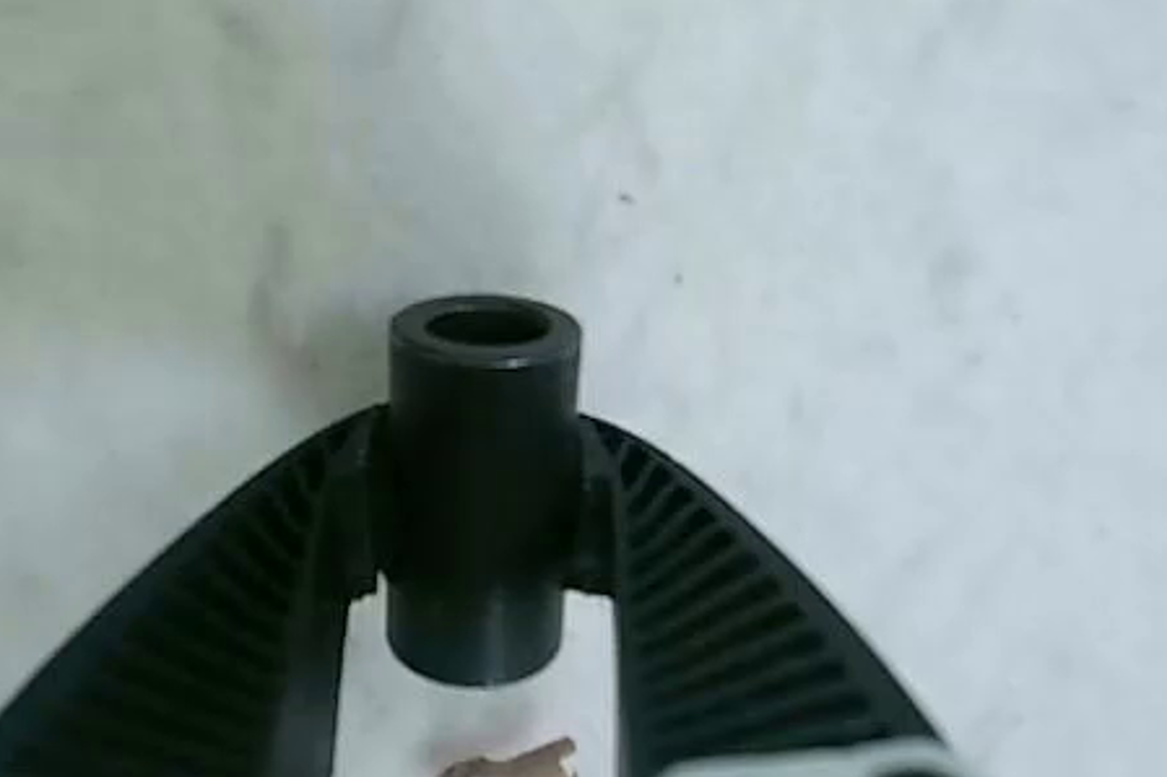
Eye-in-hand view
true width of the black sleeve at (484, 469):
2.1cm.
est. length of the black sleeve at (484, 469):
4.1cm.
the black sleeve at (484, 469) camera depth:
11.3cm.
